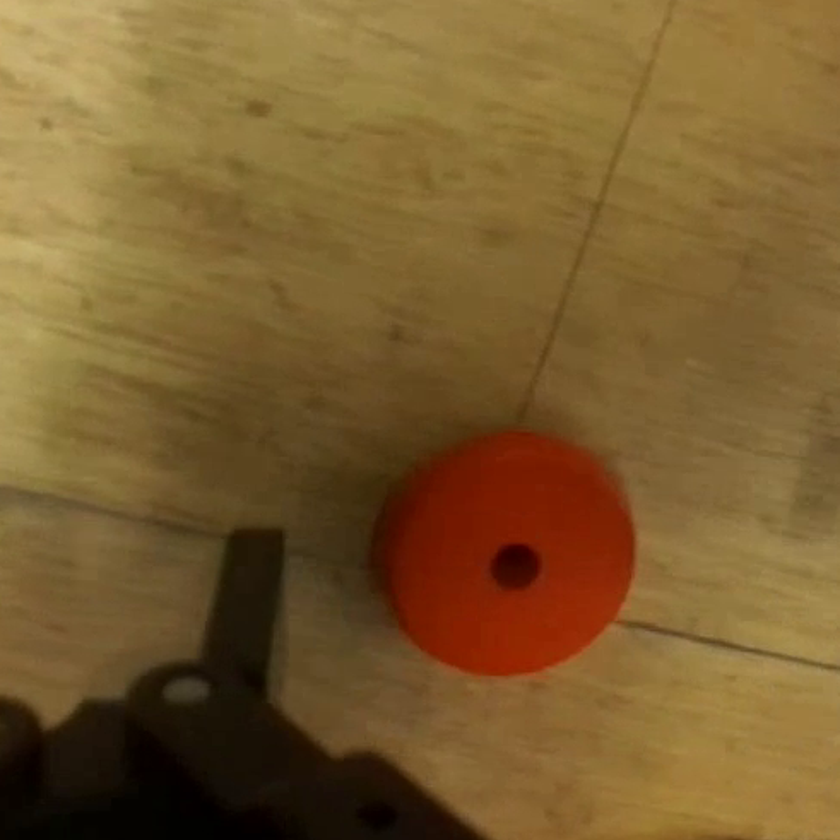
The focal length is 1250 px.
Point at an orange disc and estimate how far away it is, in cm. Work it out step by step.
Pixel: (507, 520)
Opposite edges: (397, 618), (618, 491)
Apparent size = sqrt((618 - 397)^2 + (618 - 491)^2) = 255 px
True size: about 3.2 cm
Distance from the camera = focal length * true size / apparent size = 1250 * 3.2 / 255 = 15.7 cm
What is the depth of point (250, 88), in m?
0.15
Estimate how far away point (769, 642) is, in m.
0.19
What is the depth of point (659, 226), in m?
0.17
